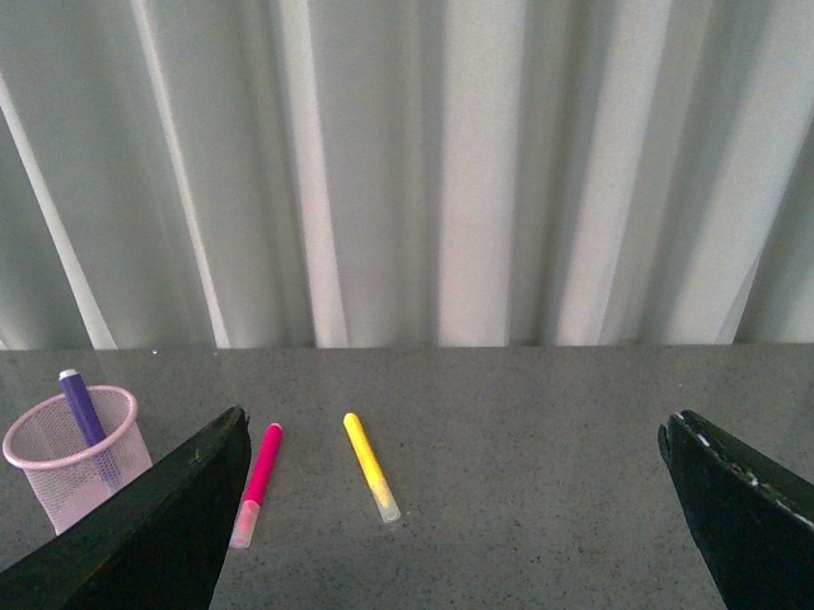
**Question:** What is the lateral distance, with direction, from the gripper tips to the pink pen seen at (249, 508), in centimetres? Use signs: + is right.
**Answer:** -14.0

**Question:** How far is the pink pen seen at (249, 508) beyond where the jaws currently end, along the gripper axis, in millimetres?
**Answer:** 206

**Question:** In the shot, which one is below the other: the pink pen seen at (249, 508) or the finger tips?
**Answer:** the pink pen seen at (249, 508)

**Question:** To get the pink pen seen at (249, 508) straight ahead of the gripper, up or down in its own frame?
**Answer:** down

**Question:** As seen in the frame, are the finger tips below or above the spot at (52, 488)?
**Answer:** above

